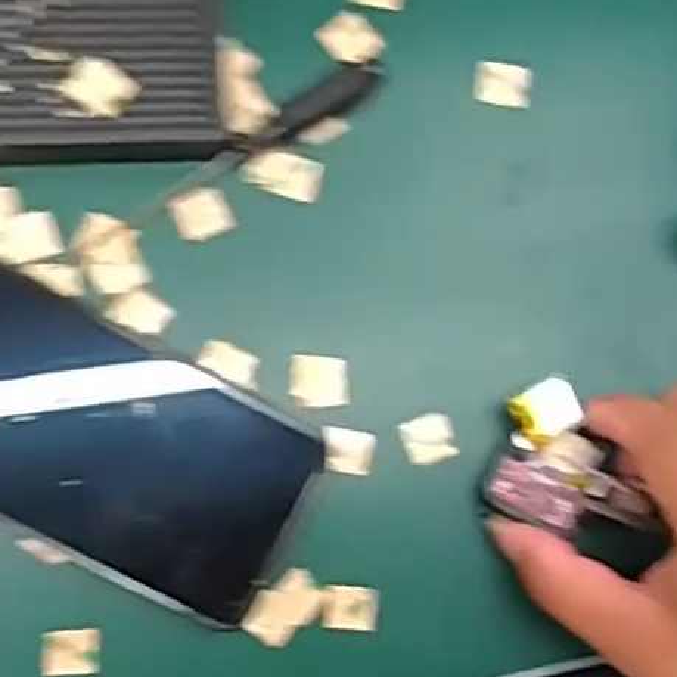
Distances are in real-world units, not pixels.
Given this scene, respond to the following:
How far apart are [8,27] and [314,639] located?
9.27 inches

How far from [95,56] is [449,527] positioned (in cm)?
20.5

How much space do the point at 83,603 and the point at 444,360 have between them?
0.511 ft

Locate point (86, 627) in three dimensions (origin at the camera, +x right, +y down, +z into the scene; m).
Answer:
(-0.088, 0.101, 0.351)

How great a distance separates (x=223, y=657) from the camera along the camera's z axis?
355 mm

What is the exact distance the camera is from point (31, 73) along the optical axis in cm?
35.8

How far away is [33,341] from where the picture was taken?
35.8 cm

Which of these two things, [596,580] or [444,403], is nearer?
[596,580]

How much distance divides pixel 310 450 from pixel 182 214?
0.096 metres

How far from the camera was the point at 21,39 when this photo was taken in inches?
14.14

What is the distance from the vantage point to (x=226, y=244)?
37.4cm

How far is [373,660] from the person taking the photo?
1.182 ft

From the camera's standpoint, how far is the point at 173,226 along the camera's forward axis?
1.217ft

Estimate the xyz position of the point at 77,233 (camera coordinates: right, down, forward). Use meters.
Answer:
(-0.091, -0.036, 0.367)

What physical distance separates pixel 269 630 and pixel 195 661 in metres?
0.028

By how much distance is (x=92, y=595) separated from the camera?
1.151 feet

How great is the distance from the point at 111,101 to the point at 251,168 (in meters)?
0.053

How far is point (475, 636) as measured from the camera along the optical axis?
35.9 centimetres

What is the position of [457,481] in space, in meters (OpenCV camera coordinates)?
(0.044, 0.052, 0.368)
